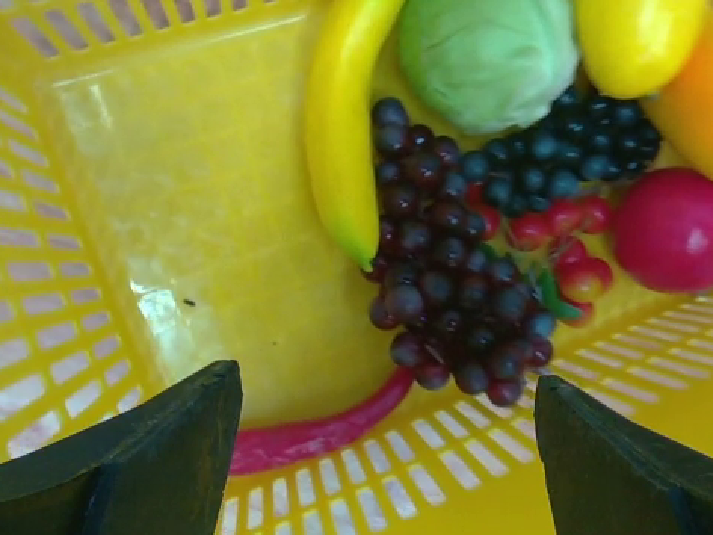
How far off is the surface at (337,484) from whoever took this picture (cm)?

30.9 centimeters

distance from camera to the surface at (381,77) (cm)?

35.8 centimeters

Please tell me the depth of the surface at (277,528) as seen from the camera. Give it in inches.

11.3 inches

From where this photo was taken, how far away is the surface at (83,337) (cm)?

27.8 centimeters

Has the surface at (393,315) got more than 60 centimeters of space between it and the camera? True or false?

false

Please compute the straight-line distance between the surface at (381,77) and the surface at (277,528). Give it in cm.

25.8 centimeters

